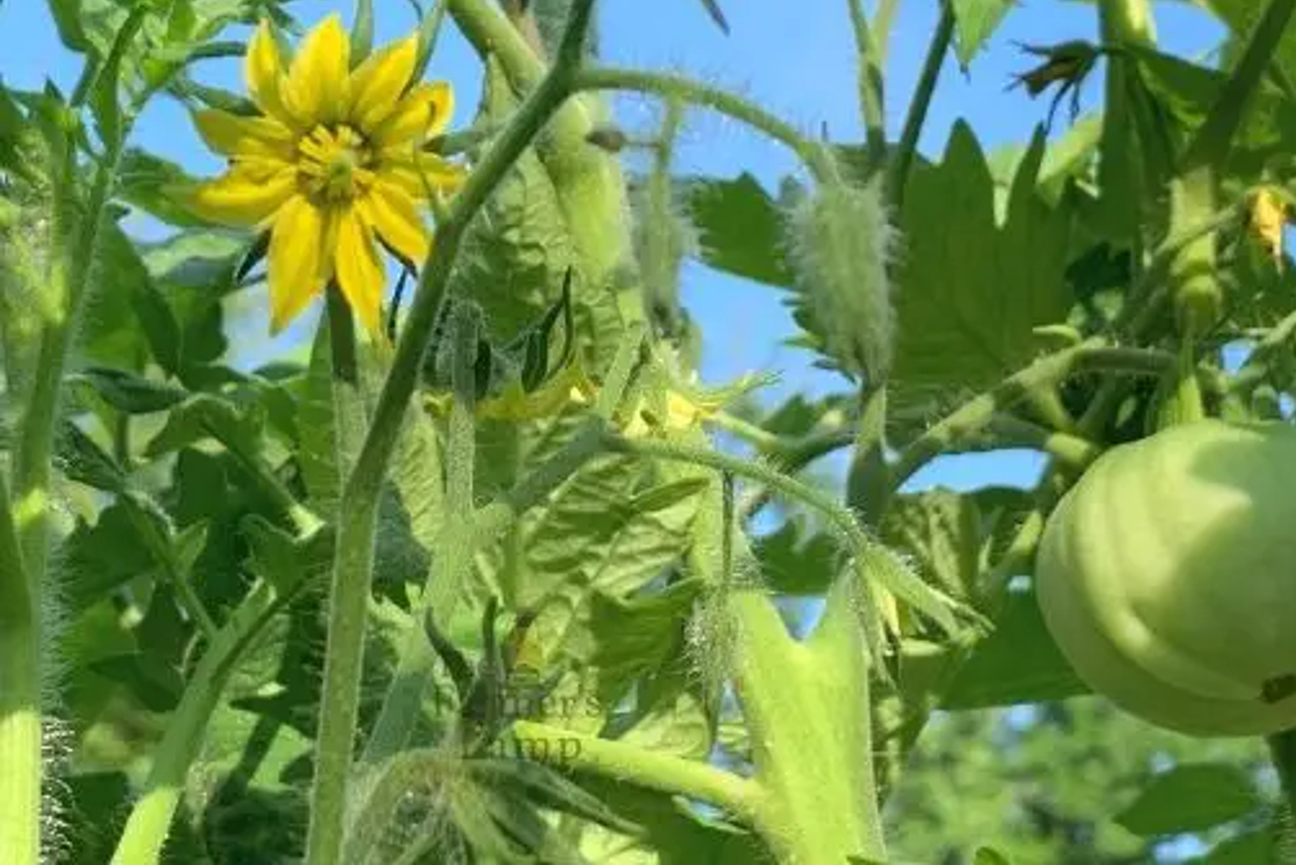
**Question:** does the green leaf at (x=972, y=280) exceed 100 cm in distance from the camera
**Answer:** no

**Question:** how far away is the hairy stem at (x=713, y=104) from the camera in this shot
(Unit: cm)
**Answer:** It's 47.0 cm away.

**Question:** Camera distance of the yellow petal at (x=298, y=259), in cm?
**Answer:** Somewhere near 48.6 cm.

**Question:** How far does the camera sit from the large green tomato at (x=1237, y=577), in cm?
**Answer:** 52.8 cm.

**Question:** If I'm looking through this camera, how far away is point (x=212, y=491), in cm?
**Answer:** Depth: 64.9 cm.

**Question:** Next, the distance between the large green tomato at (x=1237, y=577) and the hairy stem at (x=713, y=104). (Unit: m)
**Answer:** roughly 0.121 m

